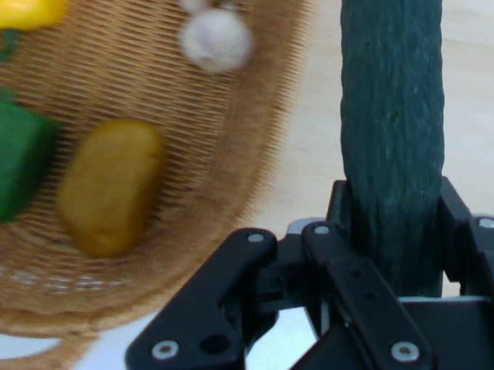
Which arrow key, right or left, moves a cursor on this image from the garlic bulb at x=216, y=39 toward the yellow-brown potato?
Left
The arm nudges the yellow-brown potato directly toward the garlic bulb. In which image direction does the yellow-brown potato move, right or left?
Right
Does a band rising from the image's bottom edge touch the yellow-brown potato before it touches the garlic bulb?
Yes
